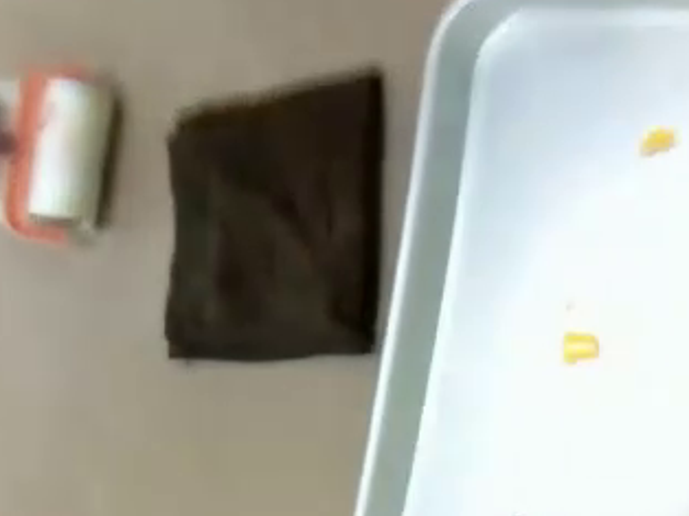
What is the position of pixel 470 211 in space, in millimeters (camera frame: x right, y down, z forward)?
(67, -25, 420)

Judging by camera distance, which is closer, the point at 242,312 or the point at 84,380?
the point at 242,312

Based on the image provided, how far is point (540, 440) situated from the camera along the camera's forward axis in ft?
1.258

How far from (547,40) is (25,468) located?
0.514 meters

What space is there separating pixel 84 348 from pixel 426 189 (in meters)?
0.312

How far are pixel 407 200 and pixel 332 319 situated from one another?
0.256 feet

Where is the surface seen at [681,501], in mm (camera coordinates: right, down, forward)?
(160, 110, 341)

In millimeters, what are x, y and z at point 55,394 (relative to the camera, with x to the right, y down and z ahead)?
(-227, 107, 599)

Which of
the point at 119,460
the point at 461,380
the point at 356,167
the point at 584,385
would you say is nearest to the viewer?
the point at 584,385

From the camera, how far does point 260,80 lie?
518 mm

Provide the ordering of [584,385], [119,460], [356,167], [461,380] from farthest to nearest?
1. [119,460]
2. [356,167]
3. [461,380]
4. [584,385]

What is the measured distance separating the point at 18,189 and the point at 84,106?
3.10 inches

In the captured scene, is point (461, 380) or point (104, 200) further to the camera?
point (104, 200)

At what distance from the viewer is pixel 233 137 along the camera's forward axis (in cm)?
50.6

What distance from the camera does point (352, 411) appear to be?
447 mm

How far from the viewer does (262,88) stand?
0.516m

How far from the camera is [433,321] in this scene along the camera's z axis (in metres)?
0.417

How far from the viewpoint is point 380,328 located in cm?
44.3

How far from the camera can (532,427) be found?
0.387 meters

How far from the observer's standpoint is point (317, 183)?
466mm

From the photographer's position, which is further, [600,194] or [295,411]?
[295,411]

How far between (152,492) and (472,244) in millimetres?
284

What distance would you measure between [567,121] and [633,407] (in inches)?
5.69
